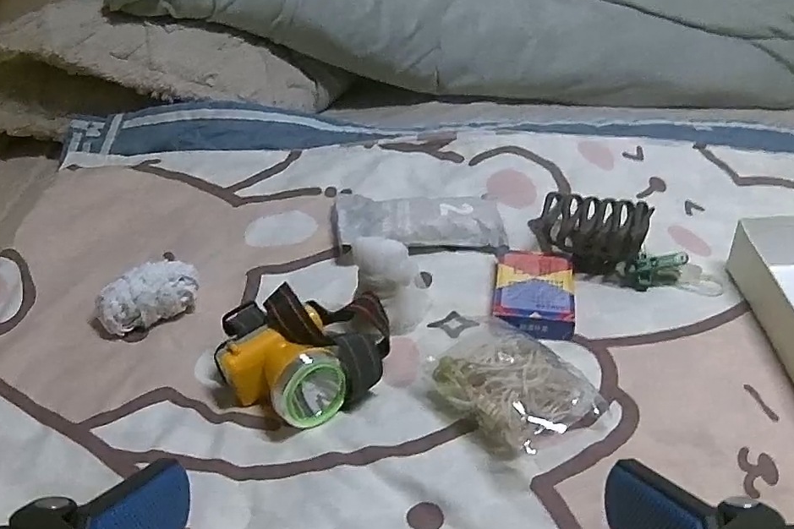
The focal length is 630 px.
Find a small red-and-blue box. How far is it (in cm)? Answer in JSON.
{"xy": [532, 293], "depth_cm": 45.8}
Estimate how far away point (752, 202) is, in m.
0.555
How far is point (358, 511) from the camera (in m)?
0.340
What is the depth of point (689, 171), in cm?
57.8
